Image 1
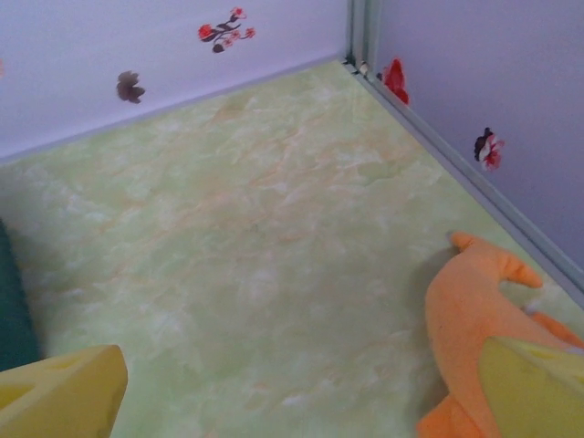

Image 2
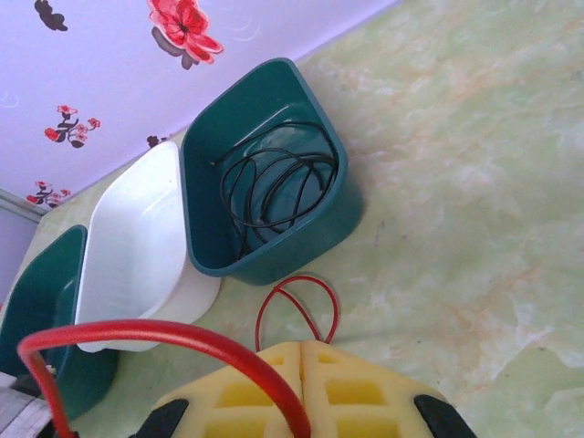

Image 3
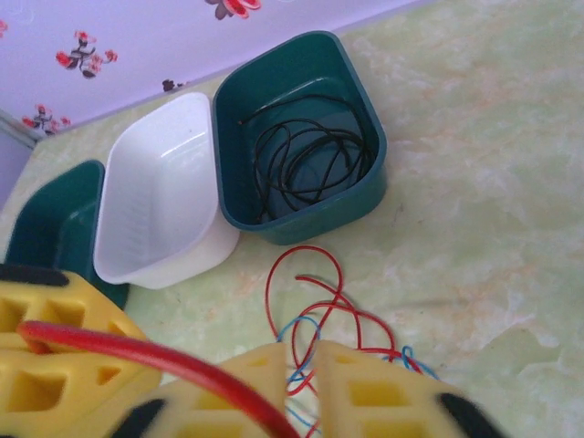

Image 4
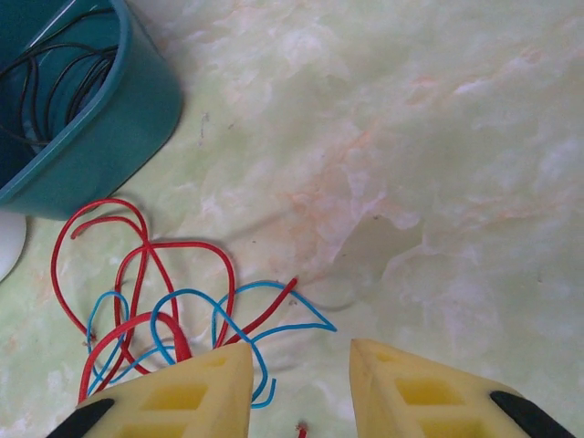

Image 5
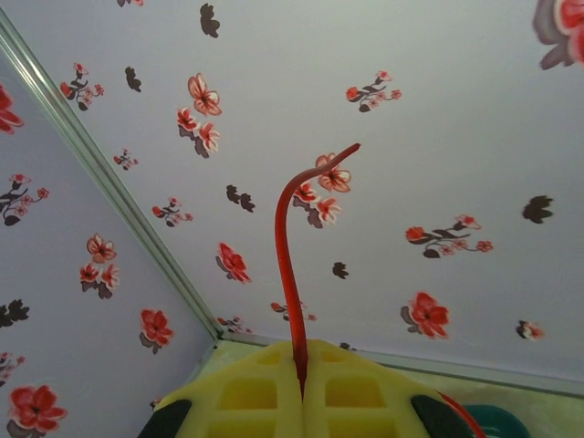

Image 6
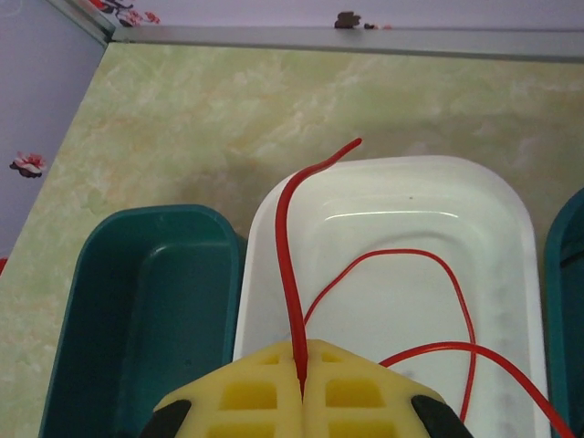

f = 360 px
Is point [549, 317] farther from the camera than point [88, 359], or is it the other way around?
point [88, 359]

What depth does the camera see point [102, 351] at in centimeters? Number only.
31.2

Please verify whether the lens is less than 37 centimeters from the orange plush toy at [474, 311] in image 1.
Yes.

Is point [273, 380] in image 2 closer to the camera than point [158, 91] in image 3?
Yes.

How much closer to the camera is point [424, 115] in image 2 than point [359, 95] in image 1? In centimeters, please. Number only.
9.1

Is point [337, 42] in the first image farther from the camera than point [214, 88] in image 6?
Yes.

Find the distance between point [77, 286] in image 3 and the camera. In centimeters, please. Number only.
10.8

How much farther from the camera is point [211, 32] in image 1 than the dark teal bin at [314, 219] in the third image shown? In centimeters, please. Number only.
11.7

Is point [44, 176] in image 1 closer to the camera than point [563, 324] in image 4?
No.

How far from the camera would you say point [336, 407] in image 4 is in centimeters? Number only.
16.6

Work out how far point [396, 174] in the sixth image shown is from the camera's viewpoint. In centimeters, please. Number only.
22.3

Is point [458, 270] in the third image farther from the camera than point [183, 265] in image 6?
No.

